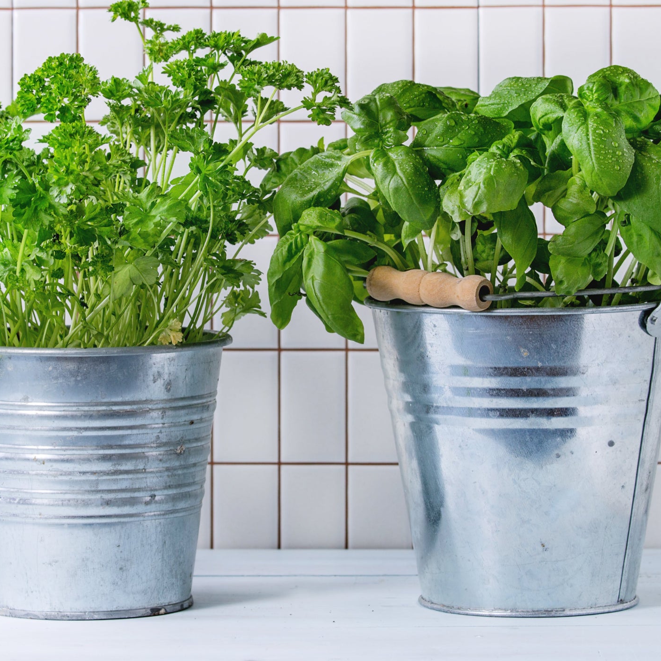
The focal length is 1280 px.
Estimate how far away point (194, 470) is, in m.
0.70
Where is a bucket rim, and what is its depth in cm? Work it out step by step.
Location: (509, 311)
Edge pixels: (365, 305), (652, 309)
Size in pixels = sqrt((652 - 365)**2 + (309 - 305)**2) = 287 px
Physical size ~ 14.6 cm
Depth = focal length * physical size / size in pixels = 1280 * 14.6 / 287 = 65.1 cm
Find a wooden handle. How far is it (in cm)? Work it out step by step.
Location: (429, 288)
Edge pixels: (365, 282), (490, 292)
Size in pixels = sqrt((490 - 365)**2 + (292 - 282)**2) = 125 px
Physical size ~ 6.4 cm
Depth = focal length * physical size / size in pixels = 1280 * 6.4 / 125 = 65.5 cm
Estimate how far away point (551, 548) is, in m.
0.67
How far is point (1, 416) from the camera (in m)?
0.67
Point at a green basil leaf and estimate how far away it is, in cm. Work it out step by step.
Location: (330, 291)
Edge pixels: (308, 238), (355, 341)
Size in pixels = sqrt((355 - 308)**2 + (341 - 238)**2) = 113 px
Physical size ~ 5.9 cm
Depth = focal length * physical size / size in pixels = 1280 * 5.9 / 113 = 66.8 cm
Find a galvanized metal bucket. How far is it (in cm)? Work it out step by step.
Location: (86, 475)
Edge pixels: (54, 618), (113, 349)
Size in pixels = sqrt((113 - 54)**2 + (618 - 349)**2) = 275 px
Physical size ~ 14.4 cm
Depth = focal length * physical size / size in pixels = 1280 * 14.4 / 275 = 67.0 cm
